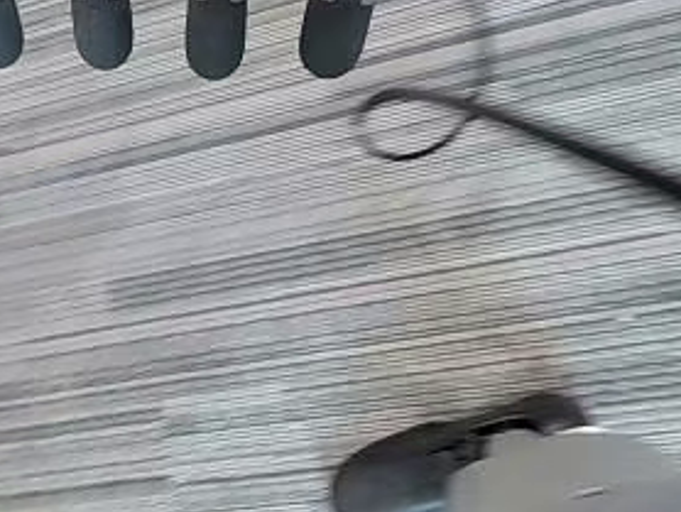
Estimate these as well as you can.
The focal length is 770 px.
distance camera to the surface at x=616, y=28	61.6 centimetres
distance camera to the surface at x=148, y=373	59.9 centimetres
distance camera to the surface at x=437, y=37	61.8 centimetres
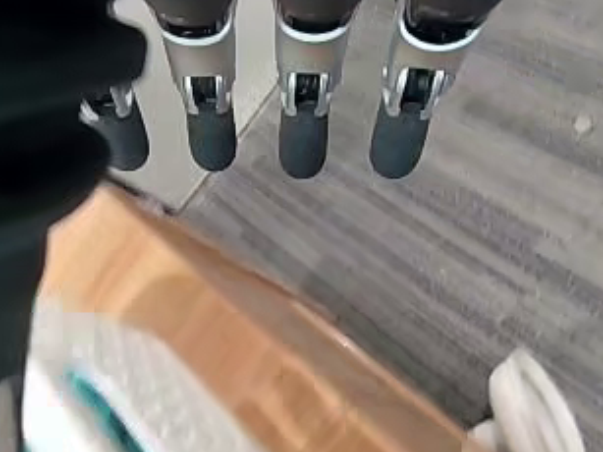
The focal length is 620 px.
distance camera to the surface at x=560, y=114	72.2 centimetres
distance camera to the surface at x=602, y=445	58.3 centimetres
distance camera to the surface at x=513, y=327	66.1 centimetres
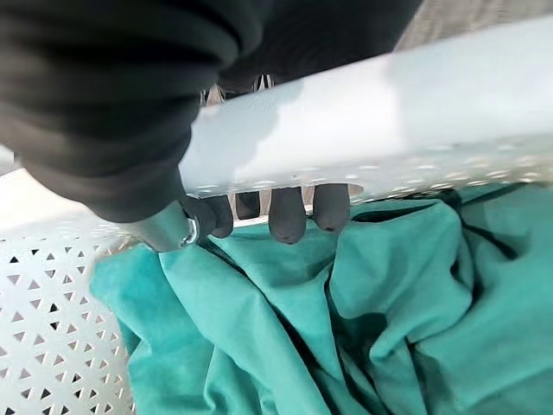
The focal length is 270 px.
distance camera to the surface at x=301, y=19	5.3 centimetres
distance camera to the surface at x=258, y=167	7.0 centimetres
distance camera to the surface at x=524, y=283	11.6 centimetres
